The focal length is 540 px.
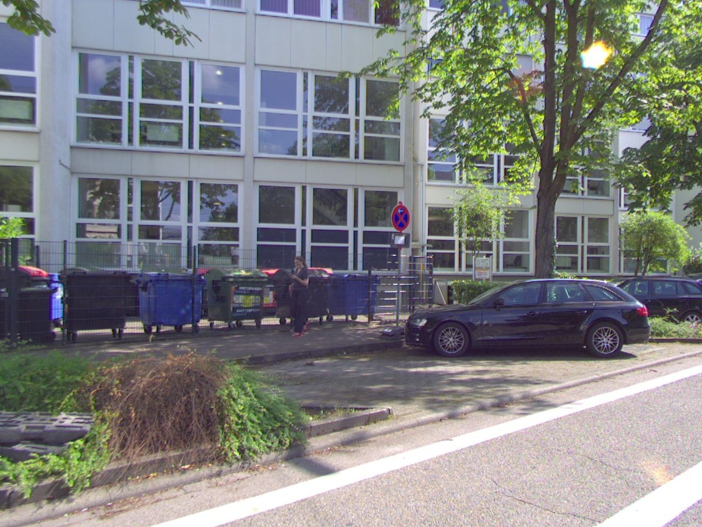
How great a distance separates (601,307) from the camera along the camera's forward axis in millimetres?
9798

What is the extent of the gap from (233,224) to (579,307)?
11.3 m

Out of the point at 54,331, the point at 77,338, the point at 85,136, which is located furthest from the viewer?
the point at 85,136

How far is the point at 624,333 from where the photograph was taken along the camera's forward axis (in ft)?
31.9

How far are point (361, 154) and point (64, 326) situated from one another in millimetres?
11209

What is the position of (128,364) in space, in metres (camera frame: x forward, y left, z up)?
(8.58, 3.54, -1.55)

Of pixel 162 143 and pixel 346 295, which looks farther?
pixel 162 143

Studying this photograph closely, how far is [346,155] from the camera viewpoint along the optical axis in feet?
66.3

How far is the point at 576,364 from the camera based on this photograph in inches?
348

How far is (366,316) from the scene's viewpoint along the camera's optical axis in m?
16.3

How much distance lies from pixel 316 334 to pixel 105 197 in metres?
13.3

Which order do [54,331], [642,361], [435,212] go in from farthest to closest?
[435,212], [54,331], [642,361]

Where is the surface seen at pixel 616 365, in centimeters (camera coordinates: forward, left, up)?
(869, -431, -159)

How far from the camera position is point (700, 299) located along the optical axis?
14152 mm

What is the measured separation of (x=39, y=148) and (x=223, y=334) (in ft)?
25.2

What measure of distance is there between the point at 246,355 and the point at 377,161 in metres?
10.5

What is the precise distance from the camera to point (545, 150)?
13.1 metres

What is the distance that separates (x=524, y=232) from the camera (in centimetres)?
2490

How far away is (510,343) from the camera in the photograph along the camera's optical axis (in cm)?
994

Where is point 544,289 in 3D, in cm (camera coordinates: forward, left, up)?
(1022, -368, -48)

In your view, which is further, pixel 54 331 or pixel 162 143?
pixel 162 143

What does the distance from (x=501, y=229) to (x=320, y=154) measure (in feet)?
29.0

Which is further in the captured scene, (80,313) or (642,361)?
(80,313)
